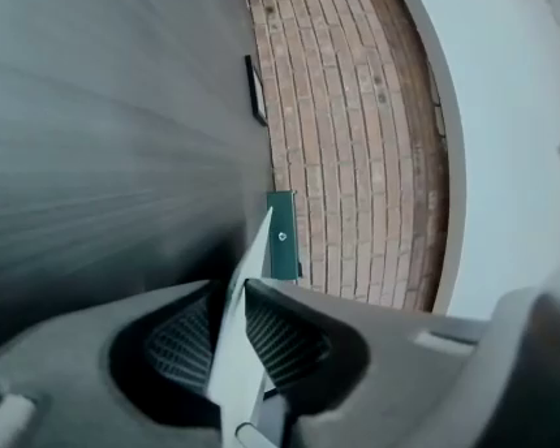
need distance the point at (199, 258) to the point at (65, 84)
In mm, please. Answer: They're about 150 millimeters apart.
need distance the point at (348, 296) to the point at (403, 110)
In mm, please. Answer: They're about 763 millimeters apart.
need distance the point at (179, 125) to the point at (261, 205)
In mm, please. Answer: They're about 328 millimeters apart.
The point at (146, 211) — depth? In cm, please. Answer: Depth: 9.5 centimeters.
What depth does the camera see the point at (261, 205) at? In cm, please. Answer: The camera is 44.7 centimeters from the point at (261, 205).
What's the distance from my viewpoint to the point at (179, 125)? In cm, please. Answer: I'd say 12.1 centimeters.
